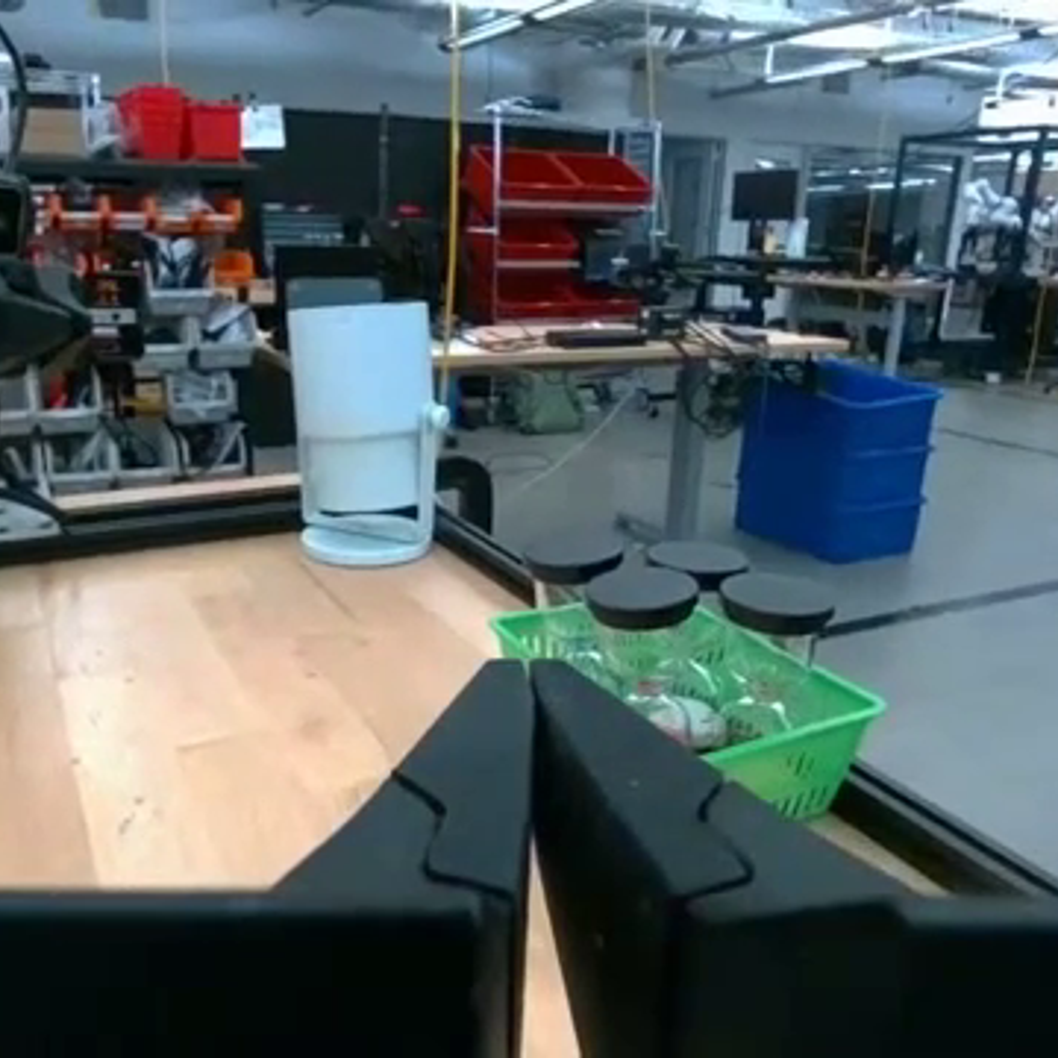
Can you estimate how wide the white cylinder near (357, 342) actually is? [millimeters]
approx. 97 mm
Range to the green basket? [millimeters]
approx. 382 mm
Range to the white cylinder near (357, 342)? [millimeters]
approx. 668 mm
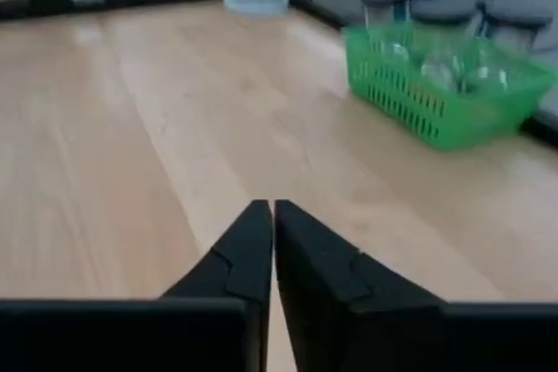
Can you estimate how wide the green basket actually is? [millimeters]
approx. 86 mm
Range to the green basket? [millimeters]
approx. 307 mm
